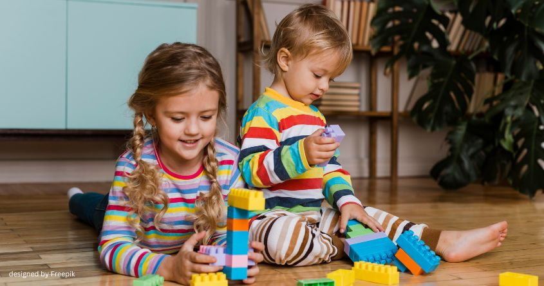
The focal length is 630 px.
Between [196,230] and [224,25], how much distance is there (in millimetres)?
2449

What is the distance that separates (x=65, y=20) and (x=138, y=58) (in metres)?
0.34

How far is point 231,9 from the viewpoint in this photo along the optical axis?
3623 mm

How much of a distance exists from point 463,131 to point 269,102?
176cm

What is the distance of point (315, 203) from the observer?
1.51m

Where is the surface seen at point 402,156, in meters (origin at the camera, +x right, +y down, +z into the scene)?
(0.84, 0.09, 4.05)

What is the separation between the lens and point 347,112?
364cm

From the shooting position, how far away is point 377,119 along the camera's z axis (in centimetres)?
394

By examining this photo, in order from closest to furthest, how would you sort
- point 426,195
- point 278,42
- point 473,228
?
point 278,42 → point 473,228 → point 426,195

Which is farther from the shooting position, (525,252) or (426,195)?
(426,195)

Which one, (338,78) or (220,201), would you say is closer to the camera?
(220,201)

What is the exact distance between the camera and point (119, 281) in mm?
1214

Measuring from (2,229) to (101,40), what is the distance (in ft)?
3.75

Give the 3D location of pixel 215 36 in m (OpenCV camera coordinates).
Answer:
(-0.32, -0.60, 3.56)

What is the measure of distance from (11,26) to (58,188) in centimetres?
79

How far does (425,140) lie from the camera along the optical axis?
4105 mm

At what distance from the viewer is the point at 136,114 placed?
1.33 metres

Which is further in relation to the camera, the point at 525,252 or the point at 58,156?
the point at 58,156

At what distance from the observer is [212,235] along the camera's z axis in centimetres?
138

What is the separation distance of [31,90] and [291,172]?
1.73 metres

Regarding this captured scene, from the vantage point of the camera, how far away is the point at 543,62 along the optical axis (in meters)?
2.68

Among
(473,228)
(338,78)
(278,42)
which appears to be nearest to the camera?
(278,42)

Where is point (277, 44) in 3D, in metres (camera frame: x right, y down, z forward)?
(0.01, -0.24, 1.53)
